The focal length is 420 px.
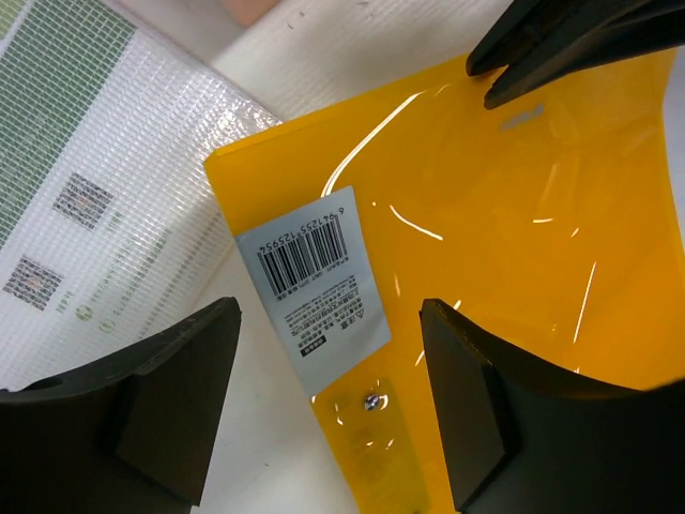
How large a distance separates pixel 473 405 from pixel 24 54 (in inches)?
8.74

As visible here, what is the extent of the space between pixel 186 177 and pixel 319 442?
159mm

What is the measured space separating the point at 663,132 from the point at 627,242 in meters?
0.064

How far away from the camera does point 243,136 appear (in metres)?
0.198

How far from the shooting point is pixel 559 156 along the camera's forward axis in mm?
219

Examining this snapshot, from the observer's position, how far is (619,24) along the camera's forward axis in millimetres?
108

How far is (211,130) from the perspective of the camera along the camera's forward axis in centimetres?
19.5

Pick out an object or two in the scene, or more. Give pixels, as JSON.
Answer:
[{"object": "barcode label", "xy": [310, 295]}]

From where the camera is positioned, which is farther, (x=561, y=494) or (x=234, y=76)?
(x=234, y=76)

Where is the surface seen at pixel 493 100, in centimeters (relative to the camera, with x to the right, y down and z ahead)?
(4.8, -5.2, 13.4)

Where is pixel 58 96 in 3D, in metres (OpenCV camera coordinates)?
(-0.126, -0.073, 0.182)

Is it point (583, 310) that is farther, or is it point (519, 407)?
point (583, 310)

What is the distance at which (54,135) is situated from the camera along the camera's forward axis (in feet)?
0.603

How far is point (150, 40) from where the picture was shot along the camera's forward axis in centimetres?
18.4

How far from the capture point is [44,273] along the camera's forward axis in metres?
0.194

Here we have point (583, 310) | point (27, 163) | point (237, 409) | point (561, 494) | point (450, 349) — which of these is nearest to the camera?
point (561, 494)

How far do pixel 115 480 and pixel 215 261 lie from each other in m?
0.141

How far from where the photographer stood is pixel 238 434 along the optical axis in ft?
0.741
